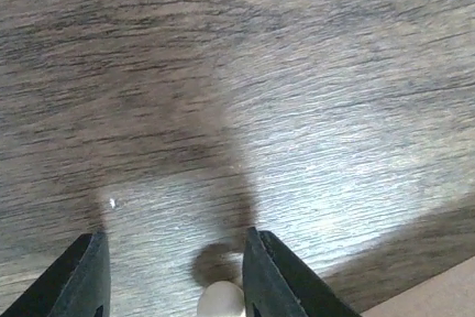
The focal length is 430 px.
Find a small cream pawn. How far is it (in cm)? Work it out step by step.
Pixel: (220, 305)
Endpoints: (197, 308), (244, 308)
Size in the image = 244 - 197 = 47 px
Actual size ≈ 1.1 cm
Distance from the camera = focal length × actual size / size in the image = 430 × 1.1 / 47 = 10.1 cm
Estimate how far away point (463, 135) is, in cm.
9.4
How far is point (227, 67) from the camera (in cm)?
8.4
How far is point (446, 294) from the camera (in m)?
0.104
